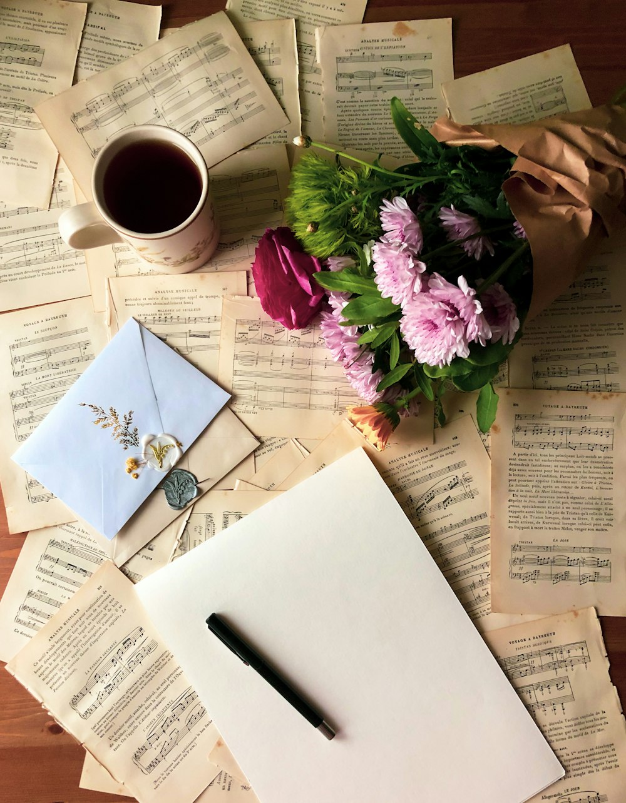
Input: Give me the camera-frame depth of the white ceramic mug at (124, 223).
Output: Somewhere near 64.5 centimeters.
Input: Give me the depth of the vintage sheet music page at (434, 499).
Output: Somewhere near 68.8 centimeters.
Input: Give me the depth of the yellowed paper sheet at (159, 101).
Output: Somewhere near 71.5 centimeters.
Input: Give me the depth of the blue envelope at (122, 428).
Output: Somewhere near 69.0 centimeters.
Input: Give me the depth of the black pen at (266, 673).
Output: Somewhere near 65.6 centimeters.
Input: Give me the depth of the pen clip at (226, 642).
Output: Somewhere near 65.9 centimeters.
